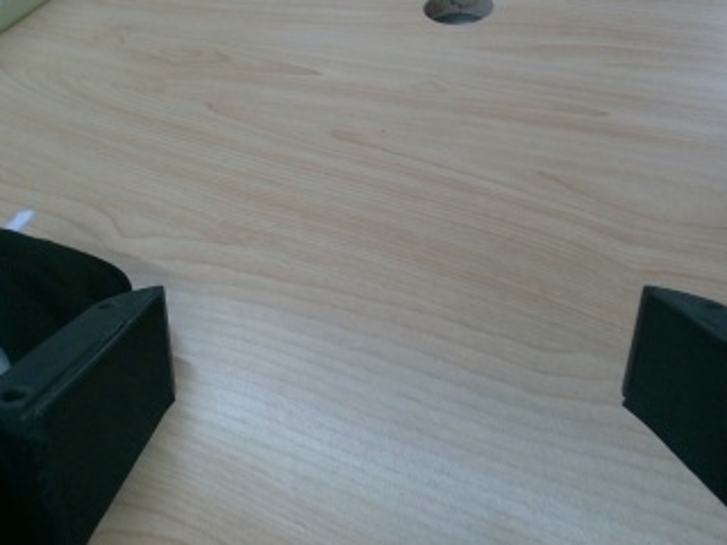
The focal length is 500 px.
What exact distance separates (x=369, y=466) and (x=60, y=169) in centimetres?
25.2

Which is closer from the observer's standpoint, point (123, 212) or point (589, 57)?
point (123, 212)

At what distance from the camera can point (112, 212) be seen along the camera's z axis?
0.263m

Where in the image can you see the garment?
(10,284)

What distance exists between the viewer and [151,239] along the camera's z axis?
0.248 meters

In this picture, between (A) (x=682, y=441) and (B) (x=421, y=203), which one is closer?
(A) (x=682, y=441)

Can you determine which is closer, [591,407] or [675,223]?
[591,407]

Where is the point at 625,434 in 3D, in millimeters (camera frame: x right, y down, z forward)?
(91, 57, 173)

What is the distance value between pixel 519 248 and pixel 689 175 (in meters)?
0.095

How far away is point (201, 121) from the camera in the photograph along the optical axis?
0.996 ft

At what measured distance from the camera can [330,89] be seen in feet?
1.015

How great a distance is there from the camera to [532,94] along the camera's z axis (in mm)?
288

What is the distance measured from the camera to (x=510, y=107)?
0.927ft

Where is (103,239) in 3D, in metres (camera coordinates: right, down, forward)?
(-0.135, -0.017, 0.252)

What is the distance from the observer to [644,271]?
211 mm

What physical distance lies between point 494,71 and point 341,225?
0.492 feet

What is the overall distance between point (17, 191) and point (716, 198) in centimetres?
36.9

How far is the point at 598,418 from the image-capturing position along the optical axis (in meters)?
0.177
